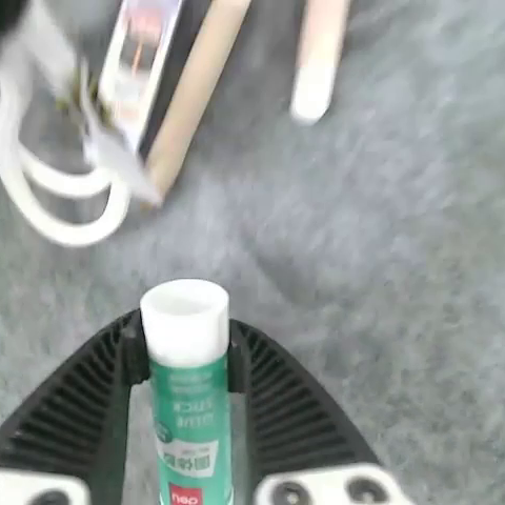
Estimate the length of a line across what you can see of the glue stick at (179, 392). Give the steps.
Physical span ≈ 1.9 cm
Endpoints: (153, 393), (227, 391)
Span in pixels = √((227 − 153)² + (393 − 391)²) = 74 px
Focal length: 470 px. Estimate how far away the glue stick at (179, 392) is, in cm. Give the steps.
Depth = focal length × physical span / span in pixels = 470 × 1.9 / 74 = 12.1 cm
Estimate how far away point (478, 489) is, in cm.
16.7
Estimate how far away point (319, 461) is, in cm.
8.4
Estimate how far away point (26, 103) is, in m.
0.153
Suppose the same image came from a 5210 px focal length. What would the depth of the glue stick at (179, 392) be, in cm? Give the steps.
Depth = focal length × physical span / span in pixels = 5210 × 1.9 / 74 = 133.8 cm
